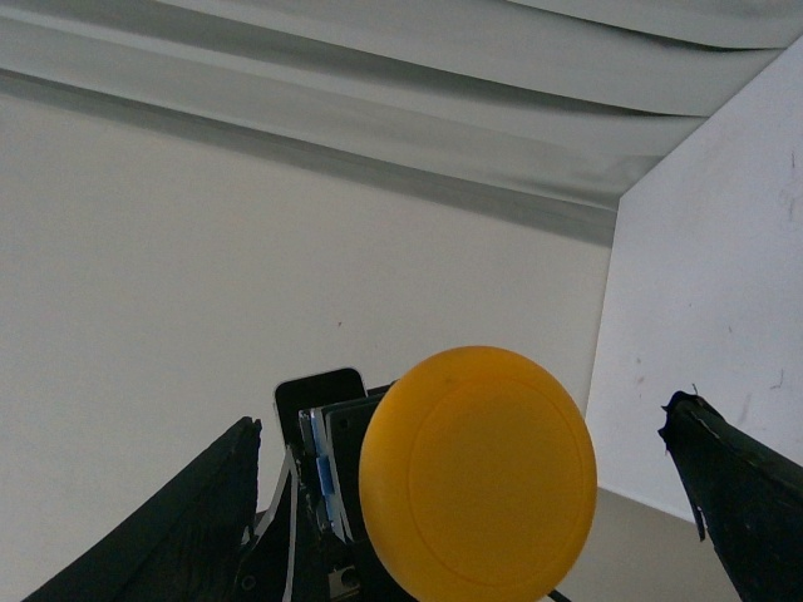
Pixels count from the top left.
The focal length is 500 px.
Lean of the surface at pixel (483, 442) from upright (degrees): 6
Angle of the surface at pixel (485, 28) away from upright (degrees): 2
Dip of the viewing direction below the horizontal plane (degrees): 1
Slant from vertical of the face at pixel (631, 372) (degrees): 90
